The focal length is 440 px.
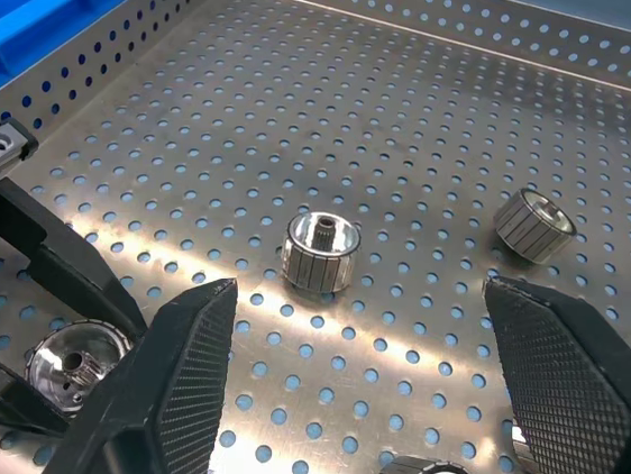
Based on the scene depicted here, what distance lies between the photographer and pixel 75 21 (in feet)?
0.867

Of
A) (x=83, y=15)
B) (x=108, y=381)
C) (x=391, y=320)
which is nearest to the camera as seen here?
(x=108, y=381)

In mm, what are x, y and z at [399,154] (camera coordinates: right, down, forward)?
(56, -56, 297)

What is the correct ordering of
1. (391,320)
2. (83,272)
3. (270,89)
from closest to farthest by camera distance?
(83,272)
(391,320)
(270,89)

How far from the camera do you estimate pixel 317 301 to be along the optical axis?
222 mm

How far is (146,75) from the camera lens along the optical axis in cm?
31.3

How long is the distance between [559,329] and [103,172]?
0.816ft

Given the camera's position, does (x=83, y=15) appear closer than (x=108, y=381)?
No

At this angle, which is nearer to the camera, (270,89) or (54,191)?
(54,191)

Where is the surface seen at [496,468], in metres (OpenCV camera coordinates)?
(0.076, 0.097, 0.183)

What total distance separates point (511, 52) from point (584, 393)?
39.6 centimetres

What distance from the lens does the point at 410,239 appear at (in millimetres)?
255

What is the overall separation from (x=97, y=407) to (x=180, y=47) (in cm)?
33.6

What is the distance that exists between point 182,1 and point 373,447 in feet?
1.154

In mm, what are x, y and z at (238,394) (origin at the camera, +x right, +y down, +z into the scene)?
(-33, 68, 189)

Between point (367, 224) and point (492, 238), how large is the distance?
7.6cm

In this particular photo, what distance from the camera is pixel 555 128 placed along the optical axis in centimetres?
33.7

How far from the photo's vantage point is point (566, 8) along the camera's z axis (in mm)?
461

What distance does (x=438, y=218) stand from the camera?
267 mm

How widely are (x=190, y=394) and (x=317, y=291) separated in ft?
0.489

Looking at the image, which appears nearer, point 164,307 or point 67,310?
point 164,307

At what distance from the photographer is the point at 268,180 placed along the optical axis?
26.8cm

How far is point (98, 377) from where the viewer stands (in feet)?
0.557
